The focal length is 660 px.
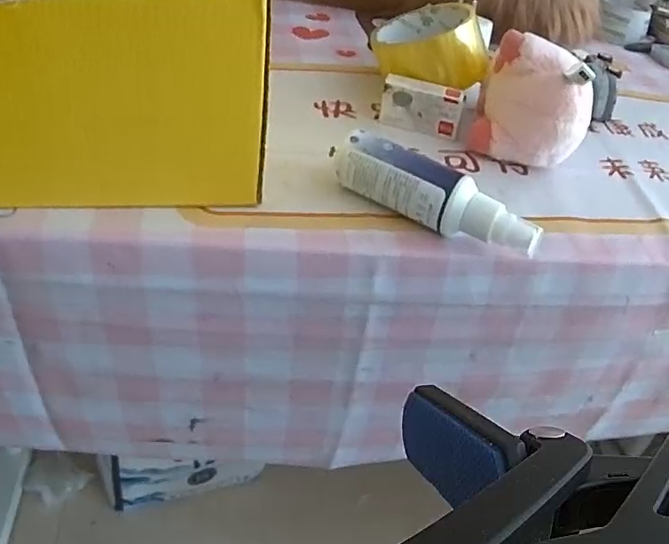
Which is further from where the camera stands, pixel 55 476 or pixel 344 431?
pixel 55 476

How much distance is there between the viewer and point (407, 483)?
1.080 meters

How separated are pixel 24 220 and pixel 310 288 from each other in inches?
6.02

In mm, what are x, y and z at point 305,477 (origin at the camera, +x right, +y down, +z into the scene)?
(-38, 338, 1056)

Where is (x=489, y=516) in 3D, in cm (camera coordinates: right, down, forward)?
(2.0, 3.0, 7.8)

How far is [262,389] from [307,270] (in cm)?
9.3

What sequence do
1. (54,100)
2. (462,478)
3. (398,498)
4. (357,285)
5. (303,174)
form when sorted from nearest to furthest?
(462,478), (54,100), (357,285), (303,174), (398,498)

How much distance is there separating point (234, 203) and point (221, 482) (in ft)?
2.488

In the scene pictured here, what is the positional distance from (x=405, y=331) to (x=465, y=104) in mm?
165

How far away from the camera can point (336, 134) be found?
41.8 cm

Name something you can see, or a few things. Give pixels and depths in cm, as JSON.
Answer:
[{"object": "small white box", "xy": [424, 103], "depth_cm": 42.0}, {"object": "open yellow cardboard box", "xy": [47, 94], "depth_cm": 27.9}, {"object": "gold tape roll", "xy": [430, 45], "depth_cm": 41.6}, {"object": "pink plush toy", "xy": [539, 107], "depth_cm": 38.2}]

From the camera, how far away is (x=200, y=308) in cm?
34.3

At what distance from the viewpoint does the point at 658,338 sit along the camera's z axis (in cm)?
39.8

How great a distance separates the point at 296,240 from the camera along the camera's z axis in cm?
33.2

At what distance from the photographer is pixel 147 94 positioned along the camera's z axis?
11.43 inches

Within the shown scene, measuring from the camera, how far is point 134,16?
0.865ft

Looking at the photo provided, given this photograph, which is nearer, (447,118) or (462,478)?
(462,478)

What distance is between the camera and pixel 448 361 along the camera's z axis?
387mm
